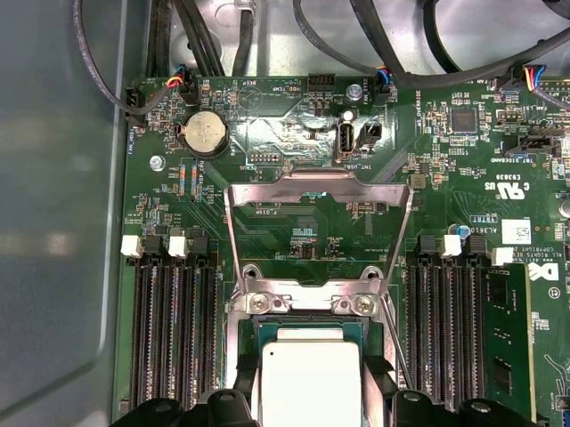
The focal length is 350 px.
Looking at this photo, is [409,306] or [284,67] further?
[284,67]

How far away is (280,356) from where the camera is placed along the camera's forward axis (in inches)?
5.88

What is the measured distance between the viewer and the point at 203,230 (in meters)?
0.17

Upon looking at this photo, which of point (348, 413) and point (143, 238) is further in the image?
point (143, 238)

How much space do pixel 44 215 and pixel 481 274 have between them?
0.17 metres

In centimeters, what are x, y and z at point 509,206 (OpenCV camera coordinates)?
(10.5, -0.6, 16.2)

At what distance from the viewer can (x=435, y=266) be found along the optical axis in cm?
15.6

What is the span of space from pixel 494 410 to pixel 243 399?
71 millimetres

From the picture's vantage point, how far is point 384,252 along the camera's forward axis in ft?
0.53

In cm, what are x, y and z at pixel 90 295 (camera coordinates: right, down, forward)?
(-8.2, 3.3, 14.8)

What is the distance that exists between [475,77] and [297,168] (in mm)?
92

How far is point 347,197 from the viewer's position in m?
0.16

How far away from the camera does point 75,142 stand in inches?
5.43

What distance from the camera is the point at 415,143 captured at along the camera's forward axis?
0.547 ft

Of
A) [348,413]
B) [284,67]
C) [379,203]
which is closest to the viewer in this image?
[348,413]

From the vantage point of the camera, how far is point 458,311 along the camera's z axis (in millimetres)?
155

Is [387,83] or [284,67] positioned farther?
[284,67]

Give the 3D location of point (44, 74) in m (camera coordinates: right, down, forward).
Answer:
(-0.083, -0.050, 0.121)

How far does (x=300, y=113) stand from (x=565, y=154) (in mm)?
126

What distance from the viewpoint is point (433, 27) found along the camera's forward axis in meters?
0.18

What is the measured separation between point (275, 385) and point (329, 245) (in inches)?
2.55

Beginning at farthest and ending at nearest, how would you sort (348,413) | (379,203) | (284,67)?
(284,67) > (379,203) > (348,413)

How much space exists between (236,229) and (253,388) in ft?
0.23
